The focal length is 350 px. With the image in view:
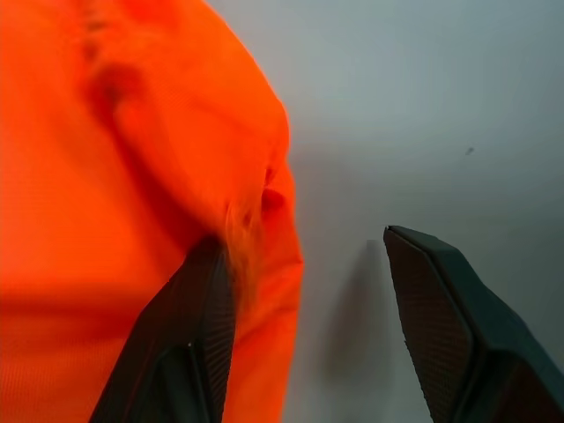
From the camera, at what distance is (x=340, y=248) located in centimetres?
10.4

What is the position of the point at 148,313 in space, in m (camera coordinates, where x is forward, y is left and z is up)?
(0.067, 0.026, -0.020)

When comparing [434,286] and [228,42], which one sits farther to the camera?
[228,42]

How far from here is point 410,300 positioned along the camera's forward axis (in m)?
0.087

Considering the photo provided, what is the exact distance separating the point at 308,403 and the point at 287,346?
0.017 m

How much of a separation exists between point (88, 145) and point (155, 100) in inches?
0.78

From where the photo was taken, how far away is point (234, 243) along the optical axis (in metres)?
0.091

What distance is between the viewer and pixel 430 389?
74 millimetres

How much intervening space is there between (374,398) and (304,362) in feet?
0.075

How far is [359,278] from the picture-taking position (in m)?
0.105

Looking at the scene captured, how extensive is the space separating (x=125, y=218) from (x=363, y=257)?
67mm

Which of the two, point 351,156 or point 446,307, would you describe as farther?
point 351,156

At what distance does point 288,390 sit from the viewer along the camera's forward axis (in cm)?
10.2

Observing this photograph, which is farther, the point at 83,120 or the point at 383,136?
the point at 383,136

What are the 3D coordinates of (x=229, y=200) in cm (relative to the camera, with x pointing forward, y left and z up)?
(8.9, 1.3, 0.3)

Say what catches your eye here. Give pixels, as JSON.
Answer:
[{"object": "orange pouch", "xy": [131, 176]}]

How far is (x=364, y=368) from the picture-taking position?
0.101 meters

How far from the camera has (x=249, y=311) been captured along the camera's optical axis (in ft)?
0.330
